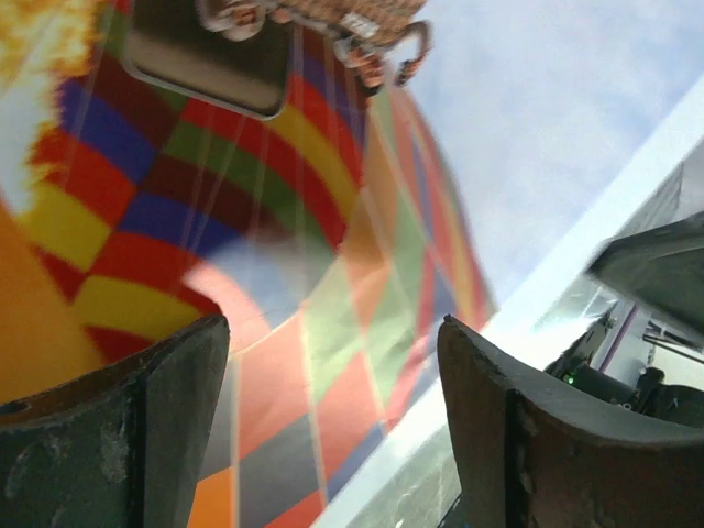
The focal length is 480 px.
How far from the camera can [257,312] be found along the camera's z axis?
166 millimetres

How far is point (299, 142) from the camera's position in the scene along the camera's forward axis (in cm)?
15.3

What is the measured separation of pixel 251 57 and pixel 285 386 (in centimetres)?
12.1

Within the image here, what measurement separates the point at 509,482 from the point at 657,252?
0.446 feet

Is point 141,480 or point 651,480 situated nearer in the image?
point 651,480

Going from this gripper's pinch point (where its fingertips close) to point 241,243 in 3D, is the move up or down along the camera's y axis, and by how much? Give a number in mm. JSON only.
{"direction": "up", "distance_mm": 25}

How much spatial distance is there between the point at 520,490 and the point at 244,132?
0.11 meters

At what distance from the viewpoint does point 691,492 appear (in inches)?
1.73

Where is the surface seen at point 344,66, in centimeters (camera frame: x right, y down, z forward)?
(-0.2, -6.4, 15.4)

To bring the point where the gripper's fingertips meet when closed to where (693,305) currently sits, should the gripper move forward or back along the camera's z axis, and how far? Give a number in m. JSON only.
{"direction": "forward", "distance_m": 0.036}

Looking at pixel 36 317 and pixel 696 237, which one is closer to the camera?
pixel 36 317

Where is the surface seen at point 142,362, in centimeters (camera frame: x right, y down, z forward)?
(-4.4, 2.1, 10.0)

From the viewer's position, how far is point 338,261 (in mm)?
184

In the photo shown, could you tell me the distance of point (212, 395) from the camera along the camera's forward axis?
0.14 metres

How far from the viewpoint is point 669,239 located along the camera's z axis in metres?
0.18

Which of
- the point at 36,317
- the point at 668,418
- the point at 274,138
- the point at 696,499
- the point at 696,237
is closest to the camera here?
the point at 696,499

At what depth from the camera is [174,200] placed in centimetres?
13.0

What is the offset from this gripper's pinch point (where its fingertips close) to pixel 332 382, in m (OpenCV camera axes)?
(-0.001, 0.034, 0.061)

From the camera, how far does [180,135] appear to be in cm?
12.5

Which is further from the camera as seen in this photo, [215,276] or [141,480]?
[215,276]

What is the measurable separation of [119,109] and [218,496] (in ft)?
0.48

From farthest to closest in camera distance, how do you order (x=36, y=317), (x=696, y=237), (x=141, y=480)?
(x=696, y=237) → (x=36, y=317) → (x=141, y=480)

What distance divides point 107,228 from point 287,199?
0.06 meters

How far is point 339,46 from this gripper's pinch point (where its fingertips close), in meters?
0.09

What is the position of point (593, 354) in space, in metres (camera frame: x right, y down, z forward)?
(0.265, 0.100, 0.520)

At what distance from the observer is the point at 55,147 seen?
0.11m

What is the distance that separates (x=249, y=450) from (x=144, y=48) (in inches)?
5.77
